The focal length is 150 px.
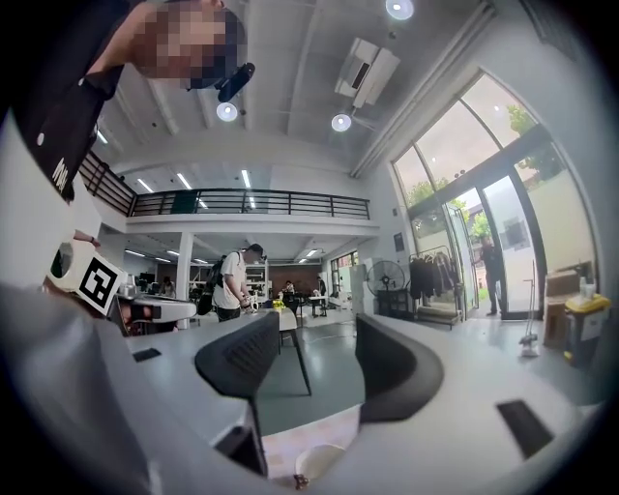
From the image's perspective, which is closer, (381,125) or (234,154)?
(381,125)

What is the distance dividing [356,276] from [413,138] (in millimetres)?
4656

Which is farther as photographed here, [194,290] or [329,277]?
[329,277]

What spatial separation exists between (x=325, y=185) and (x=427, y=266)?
3.838 metres

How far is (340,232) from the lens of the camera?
4.098 meters

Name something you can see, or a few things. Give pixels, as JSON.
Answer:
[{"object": "cup", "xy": [319, 466]}]

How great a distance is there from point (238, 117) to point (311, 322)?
7.421m

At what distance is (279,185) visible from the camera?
14.475 ft

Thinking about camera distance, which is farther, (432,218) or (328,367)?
(432,218)

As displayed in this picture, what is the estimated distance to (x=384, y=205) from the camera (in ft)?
13.567

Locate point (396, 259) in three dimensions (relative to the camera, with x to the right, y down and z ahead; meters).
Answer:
(2.292, 0.440, 3.691)

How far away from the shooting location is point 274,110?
367.5 centimetres

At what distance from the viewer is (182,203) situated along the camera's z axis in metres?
3.418

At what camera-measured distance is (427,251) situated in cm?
290.0

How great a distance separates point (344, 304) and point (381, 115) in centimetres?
719.7

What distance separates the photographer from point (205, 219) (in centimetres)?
319.5

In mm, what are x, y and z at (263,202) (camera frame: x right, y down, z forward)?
(-1477, -1232, 4136)

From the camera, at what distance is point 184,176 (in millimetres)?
5066
